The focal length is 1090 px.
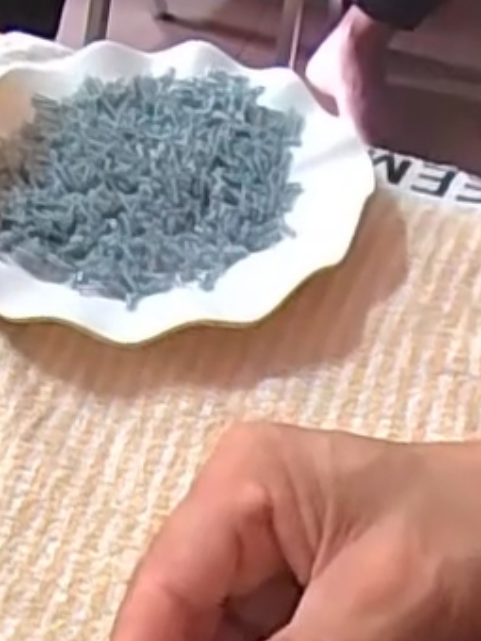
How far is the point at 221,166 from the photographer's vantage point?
467 millimetres

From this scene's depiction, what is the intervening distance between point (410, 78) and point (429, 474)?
119.9 centimetres

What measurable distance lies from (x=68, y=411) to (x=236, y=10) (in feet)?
3.875

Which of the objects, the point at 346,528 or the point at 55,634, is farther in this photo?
the point at 55,634

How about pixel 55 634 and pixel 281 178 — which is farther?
pixel 281 178

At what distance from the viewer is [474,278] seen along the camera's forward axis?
448 millimetres

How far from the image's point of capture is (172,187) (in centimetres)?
45.8

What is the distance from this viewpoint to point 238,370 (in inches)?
16.06

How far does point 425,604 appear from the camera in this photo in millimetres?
275

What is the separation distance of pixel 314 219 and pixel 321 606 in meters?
0.201

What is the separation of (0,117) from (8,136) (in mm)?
13

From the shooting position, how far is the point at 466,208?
18.74 inches

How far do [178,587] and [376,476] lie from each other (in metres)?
0.058

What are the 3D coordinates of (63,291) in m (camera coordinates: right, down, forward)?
(-0.068, -0.011, 0.419)

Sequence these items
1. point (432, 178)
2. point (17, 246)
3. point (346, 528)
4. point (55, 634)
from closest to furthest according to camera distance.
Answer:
point (346, 528)
point (55, 634)
point (17, 246)
point (432, 178)

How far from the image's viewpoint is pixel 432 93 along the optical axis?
1438 mm

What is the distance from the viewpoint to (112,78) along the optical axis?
50.4 centimetres

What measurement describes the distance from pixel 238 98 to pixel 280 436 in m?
0.236

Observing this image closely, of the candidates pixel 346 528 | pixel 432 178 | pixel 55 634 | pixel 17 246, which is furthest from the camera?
pixel 432 178

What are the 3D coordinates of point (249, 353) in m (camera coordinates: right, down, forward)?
(0.003, 0.012, 0.410)

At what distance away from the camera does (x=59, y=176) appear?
0.463m

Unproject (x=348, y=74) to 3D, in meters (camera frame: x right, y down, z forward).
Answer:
(0.143, -0.327, 1.437)

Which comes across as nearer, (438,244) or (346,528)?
(346,528)
